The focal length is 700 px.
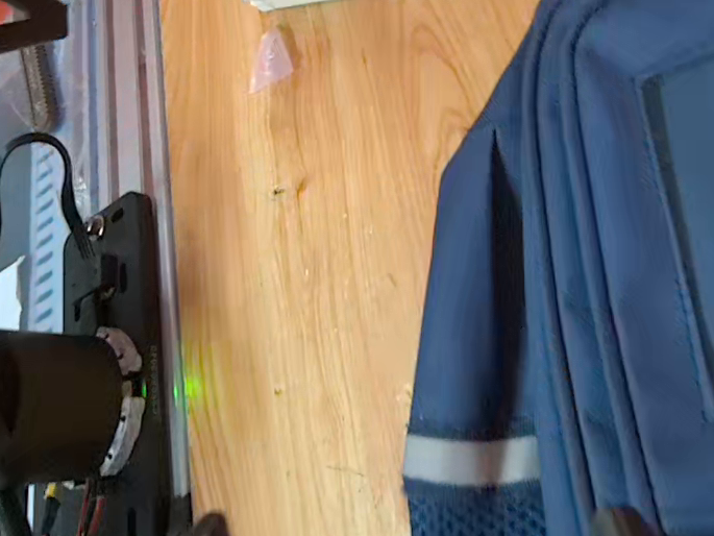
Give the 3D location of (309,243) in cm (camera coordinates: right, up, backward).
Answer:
(-2.0, 1.3, -31.6)

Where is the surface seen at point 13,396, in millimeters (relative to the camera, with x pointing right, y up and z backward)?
(-142, -46, -319)

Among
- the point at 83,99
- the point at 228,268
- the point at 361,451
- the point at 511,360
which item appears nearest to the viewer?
the point at 511,360

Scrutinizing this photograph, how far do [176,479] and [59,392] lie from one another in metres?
0.064

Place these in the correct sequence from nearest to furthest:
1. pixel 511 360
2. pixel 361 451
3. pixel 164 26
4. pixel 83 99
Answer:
pixel 511 360
pixel 361 451
pixel 164 26
pixel 83 99

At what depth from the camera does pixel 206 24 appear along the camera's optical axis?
389mm

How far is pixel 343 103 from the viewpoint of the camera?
1.030 feet

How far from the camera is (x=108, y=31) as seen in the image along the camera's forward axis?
0.457 meters

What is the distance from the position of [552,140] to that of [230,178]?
20.4 cm

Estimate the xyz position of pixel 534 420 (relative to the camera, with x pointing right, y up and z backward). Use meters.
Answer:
(0.051, -0.039, -0.205)

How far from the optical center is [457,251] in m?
0.220

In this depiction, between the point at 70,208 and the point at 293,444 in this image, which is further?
the point at 70,208

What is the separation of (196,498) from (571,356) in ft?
0.685

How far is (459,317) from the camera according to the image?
215mm

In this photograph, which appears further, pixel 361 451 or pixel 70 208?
pixel 70 208

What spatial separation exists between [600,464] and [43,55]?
463 millimetres

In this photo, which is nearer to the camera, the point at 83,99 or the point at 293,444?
the point at 293,444

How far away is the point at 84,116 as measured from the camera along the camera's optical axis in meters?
0.454

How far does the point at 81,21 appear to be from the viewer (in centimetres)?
48.0

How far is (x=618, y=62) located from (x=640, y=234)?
0.042 m

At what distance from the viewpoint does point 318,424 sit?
0.979ft

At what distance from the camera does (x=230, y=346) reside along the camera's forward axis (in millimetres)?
338

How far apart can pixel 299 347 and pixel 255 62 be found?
14.0 centimetres
